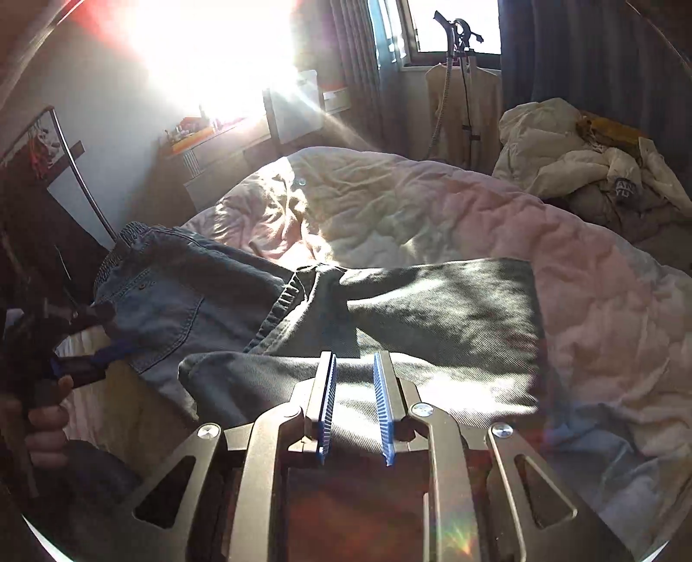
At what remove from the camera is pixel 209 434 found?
0.206 ft

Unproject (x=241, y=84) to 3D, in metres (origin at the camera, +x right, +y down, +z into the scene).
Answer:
(-0.665, -1.242, 1.135)

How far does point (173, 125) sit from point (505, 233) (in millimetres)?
1618

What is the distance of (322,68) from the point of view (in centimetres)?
127.6

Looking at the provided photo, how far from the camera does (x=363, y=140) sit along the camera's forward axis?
5.115 ft

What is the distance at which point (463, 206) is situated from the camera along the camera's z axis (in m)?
0.36

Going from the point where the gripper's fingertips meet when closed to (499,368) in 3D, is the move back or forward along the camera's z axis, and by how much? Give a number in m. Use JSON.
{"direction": "forward", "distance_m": 0.027}

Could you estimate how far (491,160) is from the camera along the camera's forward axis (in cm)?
100.7

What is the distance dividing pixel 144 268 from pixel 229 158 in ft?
3.25

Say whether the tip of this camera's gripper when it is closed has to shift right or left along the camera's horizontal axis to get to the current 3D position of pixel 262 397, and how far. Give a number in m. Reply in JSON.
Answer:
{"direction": "left", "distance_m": 0.065}

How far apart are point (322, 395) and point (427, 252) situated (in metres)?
0.27

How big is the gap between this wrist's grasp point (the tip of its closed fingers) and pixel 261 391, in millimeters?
88

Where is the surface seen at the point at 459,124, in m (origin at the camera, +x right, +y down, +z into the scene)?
(0.513, -0.795, 1.015)

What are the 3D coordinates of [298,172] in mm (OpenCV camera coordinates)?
(-114, -253, 524)

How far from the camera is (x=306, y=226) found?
1.339 ft

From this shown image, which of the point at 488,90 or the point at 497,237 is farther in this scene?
the point at 488,90

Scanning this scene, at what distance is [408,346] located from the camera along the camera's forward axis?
0.697ft

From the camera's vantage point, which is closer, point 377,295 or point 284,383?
point 284,383

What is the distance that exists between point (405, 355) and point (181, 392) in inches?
8.98

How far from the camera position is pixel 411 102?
1.25 m

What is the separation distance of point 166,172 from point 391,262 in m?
1.49

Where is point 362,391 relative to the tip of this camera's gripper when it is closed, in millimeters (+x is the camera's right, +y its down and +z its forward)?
(7, 34, 47)

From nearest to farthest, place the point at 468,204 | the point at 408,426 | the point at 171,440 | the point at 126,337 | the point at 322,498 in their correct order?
1. the point at 408,426
2. the point at 322,498
3. the point at 171,440
4. the point at 126,337
5. the point at 468,204

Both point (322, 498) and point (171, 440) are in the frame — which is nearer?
point (322, 498)

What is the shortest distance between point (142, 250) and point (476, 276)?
467 millimetres

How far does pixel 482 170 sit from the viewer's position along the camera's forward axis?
103.3 centimetres

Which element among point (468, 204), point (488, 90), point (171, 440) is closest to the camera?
point (171, 440)
